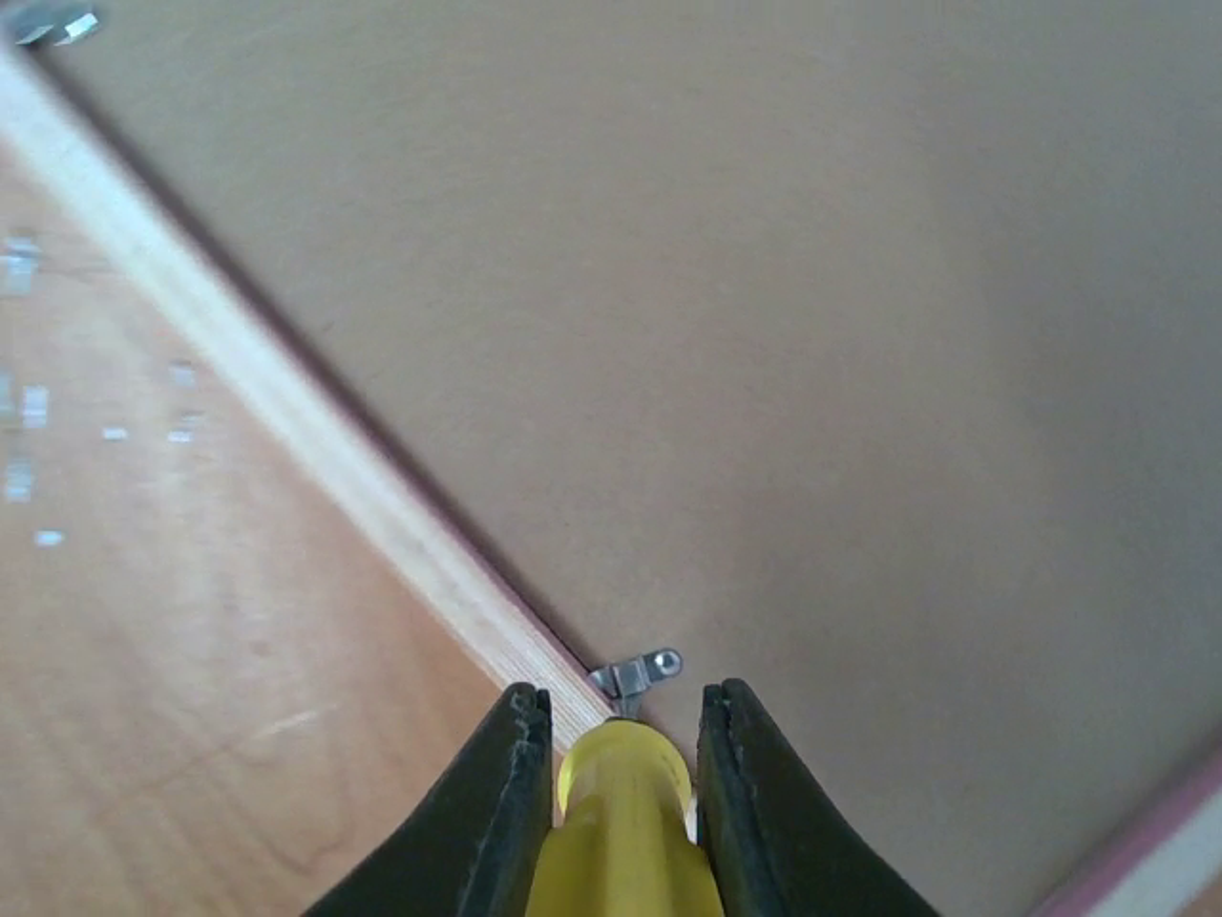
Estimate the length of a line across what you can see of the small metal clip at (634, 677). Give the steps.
Physical size ≈ 2.0 cm
Endpoints: (608, 698), (672, 649)
Apparent size = sqrt((672 - 608)^2 + (698 - 649)^2) = 81 px
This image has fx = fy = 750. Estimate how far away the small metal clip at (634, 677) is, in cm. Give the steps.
Depth = focal length * physical size / apparent size = 750 * 2.0 / 81 = 18.5 cm
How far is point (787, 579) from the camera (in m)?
0.19
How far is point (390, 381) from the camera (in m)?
0.18
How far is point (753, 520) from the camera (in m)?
0.19
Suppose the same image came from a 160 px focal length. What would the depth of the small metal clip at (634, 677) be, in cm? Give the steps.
Depth = focal length * physical size / apparent size = 160 * 2.0 / 81 = 4.0 cm
